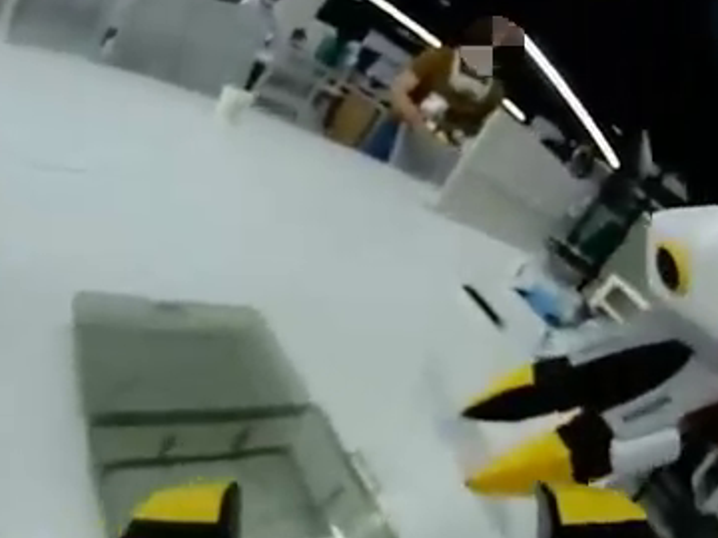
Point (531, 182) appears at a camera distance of 1.4 metres.
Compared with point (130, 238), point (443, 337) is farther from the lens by 0.2 metres.
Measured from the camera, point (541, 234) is 1.6 metres away.
